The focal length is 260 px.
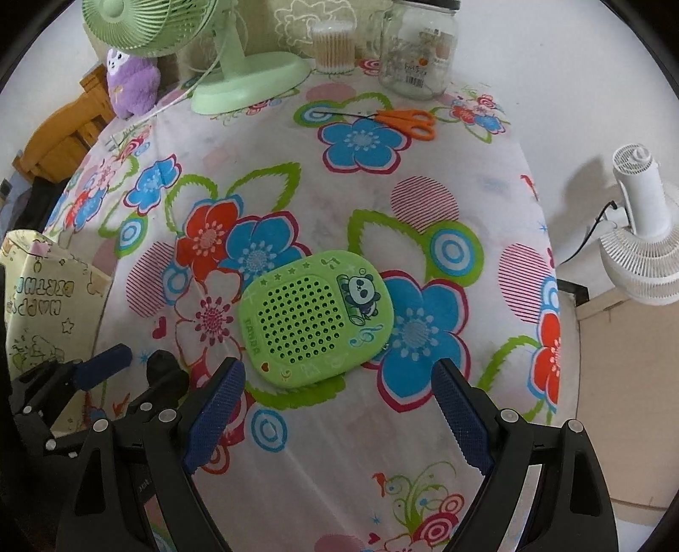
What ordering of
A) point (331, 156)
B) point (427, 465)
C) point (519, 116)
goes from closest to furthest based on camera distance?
point (427, 465) → point (331, 156) → point (519, 116)

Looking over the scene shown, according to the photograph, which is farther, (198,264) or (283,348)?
(198,264)

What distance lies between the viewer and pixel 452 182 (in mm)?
190

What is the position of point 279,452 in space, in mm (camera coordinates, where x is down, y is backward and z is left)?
(97, -132, 35)

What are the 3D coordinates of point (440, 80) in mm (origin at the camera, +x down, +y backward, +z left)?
(-230, -201, -113)

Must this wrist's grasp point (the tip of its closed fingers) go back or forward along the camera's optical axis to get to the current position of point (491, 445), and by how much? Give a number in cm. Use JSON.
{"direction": "back", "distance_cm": 7.0}

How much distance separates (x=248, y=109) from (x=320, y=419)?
1.048 ft

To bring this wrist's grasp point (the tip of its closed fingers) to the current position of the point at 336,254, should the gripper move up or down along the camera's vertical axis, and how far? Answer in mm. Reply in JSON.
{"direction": "up", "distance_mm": 59}

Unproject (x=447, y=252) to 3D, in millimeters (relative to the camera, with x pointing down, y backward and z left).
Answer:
(-27, -169, -76)

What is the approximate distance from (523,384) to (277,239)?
0.20 m

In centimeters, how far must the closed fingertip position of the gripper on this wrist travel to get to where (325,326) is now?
2.6

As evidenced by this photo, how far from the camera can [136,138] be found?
0.25 meters

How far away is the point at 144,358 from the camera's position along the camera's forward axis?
0.15m

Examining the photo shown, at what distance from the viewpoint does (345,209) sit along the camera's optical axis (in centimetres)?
18.3

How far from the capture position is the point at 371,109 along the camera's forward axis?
0.23m

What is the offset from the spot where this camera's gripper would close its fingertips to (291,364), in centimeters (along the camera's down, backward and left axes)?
(0.5, -1.4, 2.7)

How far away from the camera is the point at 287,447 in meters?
0.13

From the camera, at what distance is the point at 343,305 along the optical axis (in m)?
0.15

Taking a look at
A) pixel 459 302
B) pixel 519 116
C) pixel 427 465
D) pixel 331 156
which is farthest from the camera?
pixel 519 116

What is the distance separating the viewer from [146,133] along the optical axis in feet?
0.83

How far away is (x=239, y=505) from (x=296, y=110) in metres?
0.35

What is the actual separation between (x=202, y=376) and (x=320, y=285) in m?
0.10

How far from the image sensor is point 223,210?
18.9cm

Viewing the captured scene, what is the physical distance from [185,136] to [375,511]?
1.313ft

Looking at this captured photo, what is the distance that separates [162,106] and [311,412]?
0.50 metres

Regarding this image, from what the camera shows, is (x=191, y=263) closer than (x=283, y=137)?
Yes

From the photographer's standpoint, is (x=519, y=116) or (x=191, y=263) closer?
(x=191, y=263)
